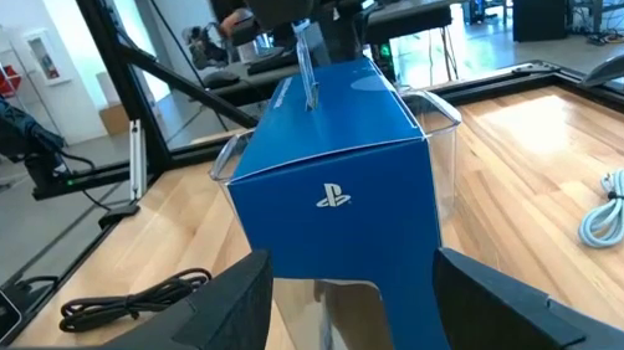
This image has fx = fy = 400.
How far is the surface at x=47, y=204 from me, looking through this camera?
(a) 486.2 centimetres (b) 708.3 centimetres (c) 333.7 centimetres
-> c
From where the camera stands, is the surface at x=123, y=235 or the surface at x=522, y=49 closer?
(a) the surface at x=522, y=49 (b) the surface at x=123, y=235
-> b
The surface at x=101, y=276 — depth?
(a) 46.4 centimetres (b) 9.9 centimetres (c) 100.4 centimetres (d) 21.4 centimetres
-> a
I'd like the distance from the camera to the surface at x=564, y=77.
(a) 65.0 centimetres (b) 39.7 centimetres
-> a
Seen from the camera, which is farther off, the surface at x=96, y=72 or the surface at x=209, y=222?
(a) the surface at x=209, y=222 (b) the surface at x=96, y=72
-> b
